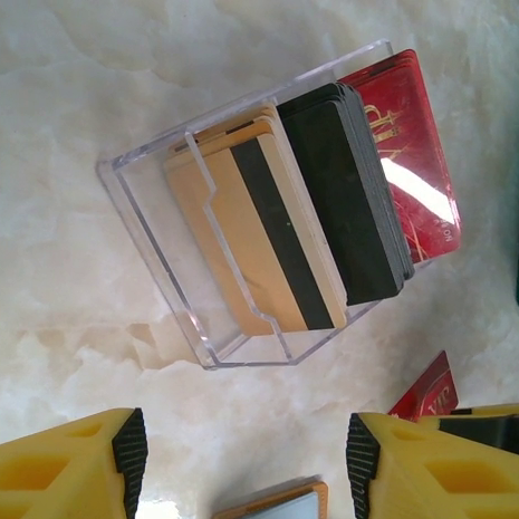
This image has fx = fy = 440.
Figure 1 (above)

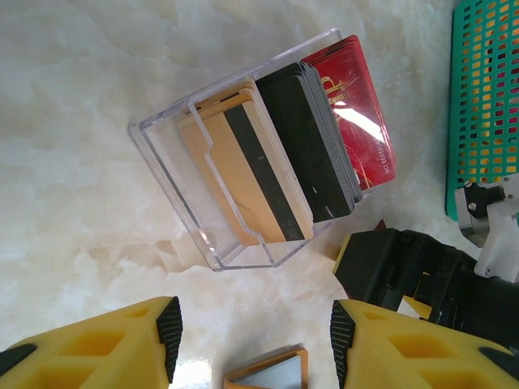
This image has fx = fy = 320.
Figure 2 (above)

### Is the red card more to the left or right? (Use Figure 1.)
right

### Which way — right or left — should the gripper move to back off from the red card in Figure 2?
left

